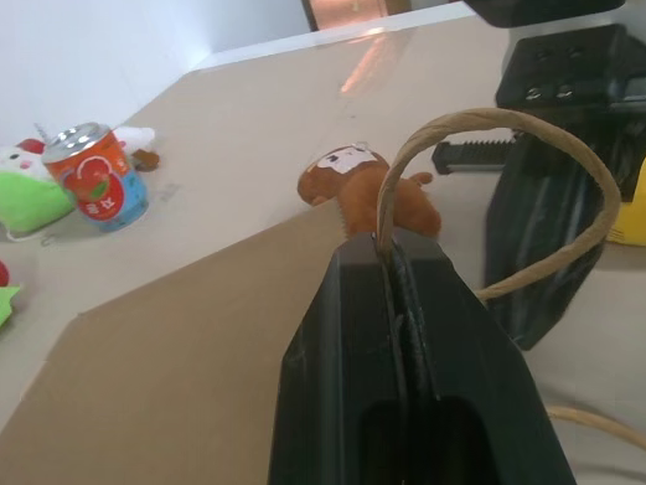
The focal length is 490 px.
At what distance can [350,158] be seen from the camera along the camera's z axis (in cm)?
34.3

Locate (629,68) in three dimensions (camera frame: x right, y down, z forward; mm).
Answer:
(98, -56, 152)

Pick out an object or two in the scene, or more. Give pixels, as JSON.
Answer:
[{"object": "paper bag", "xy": [175, 383]}]

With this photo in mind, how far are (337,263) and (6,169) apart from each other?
529mm

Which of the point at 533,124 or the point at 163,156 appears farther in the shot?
the point at 163,156

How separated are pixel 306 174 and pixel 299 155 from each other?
11.3 centimetres

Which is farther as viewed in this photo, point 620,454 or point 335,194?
point 335,194

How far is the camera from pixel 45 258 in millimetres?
458

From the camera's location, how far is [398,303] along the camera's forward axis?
0.07 metres

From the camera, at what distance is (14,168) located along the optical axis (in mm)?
496

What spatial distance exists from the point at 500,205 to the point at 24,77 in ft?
2.12

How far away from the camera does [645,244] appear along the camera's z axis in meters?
0.25

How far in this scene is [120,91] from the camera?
0.73 m

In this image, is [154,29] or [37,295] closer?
[37,295]

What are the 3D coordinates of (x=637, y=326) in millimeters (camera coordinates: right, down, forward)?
(143, 38, 221)

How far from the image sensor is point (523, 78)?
0.16 m

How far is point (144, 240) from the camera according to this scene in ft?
1.41

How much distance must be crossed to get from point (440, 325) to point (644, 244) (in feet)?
0.80
